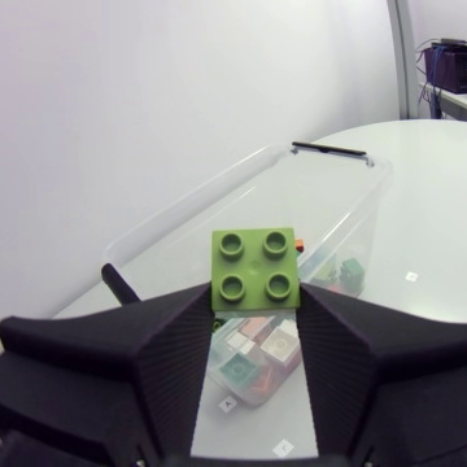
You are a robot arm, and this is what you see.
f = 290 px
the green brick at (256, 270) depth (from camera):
10 cm.
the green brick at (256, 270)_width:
3 cm.
